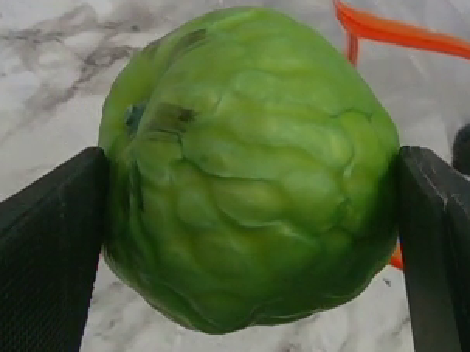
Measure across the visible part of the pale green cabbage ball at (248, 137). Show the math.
Real span ≈ 6.6 cm
Edges: (242, 6), (257, 326)
Span in pixels = √((257 − 242)² + (326 − 6)²) = 320 px
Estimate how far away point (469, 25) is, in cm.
56.8
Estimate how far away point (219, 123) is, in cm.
12.2
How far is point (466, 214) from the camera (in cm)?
10.2
